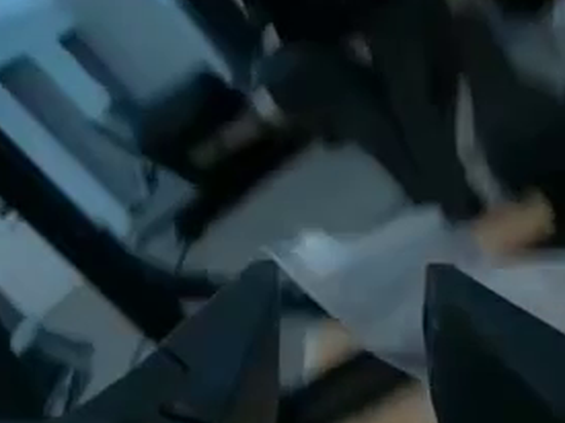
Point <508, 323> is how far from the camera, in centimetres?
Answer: 8.1 cm
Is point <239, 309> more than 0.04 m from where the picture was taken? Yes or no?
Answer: Yes
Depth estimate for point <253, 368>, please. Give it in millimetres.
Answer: 78 mm
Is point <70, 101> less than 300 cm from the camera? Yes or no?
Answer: No
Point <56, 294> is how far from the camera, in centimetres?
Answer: 471.2 cm
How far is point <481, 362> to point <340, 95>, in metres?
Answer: 0.166 m
